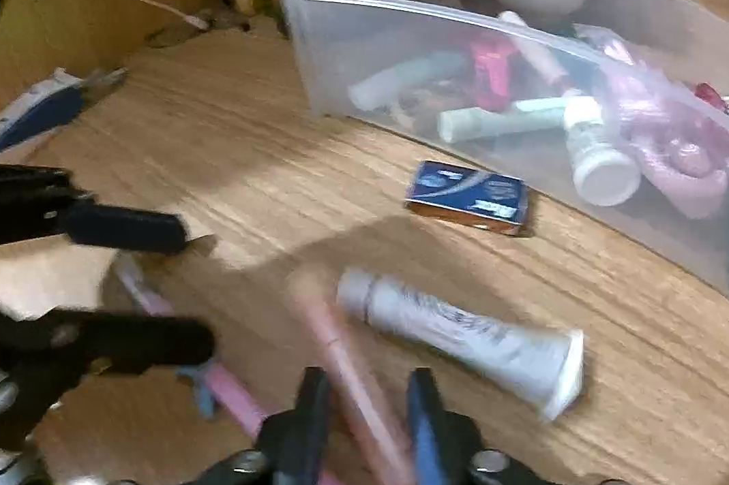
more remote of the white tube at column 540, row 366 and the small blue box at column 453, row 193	small blue box
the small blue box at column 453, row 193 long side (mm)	49
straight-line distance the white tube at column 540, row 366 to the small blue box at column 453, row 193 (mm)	83
